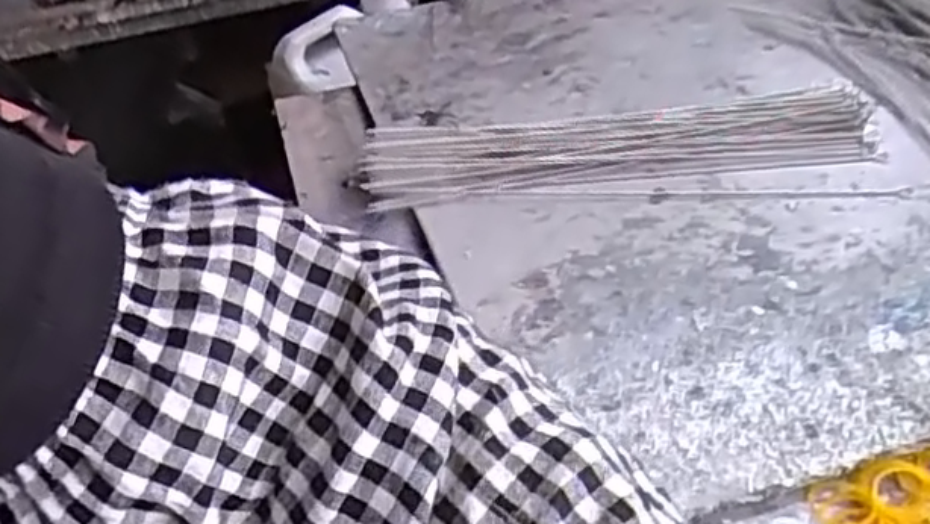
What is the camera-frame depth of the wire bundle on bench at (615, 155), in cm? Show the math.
Edges: (355, 175), (875, 122)
True size parallel to the image plane: about 35.4 cm
Size in the image = sqrt((875 - 355)^2 + (175 - 122)^2) = 523 px
Focal length: about 940 px
Distance = focal length * true size / size in the image = 940 * 35.4 / 523 = 63.6 cm
